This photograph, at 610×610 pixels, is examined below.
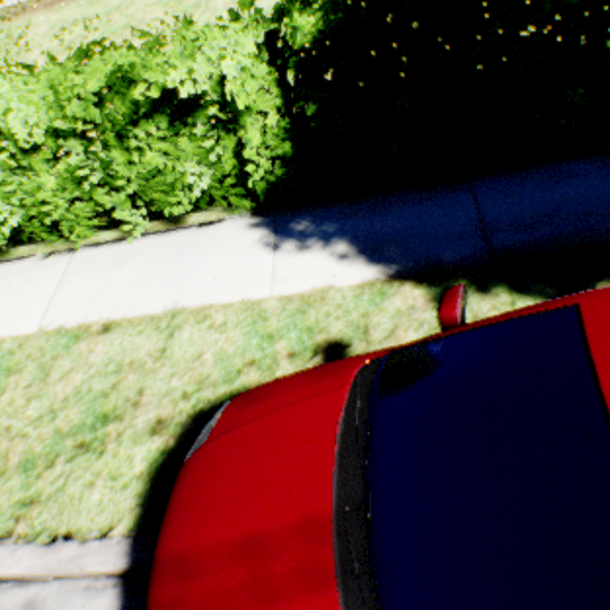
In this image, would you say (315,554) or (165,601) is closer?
(315,554)

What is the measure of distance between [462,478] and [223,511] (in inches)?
44.2

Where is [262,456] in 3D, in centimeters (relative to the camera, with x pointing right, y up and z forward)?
(-22, -71, 310)

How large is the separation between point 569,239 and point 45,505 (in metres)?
4.23

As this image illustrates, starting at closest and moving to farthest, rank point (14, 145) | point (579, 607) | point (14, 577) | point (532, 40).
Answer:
point (579, 607), point (14, 577), point (532, 40), point (14, 145)

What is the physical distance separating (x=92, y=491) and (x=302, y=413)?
6.46 feet

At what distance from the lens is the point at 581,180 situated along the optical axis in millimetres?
5292

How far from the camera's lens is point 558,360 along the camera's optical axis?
2538mm

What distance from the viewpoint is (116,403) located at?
4.79 meters

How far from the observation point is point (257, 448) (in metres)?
3.15

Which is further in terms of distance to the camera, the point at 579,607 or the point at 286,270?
the point at 286,270

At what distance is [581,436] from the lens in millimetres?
2306

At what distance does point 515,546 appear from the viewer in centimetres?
226

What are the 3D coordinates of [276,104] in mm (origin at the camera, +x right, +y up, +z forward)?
(-271, 1809, 5418)

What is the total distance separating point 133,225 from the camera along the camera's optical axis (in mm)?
6420

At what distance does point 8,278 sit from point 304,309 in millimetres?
3375

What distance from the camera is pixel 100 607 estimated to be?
3896 millimetres

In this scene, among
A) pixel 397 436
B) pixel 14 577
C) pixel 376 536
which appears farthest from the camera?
pixel 14 577

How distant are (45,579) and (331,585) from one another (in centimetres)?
241

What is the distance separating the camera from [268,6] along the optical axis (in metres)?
10.3

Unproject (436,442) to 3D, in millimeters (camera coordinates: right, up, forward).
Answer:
(515, -536, 2671)

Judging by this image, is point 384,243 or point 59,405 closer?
point 59,405

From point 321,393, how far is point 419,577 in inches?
39.3
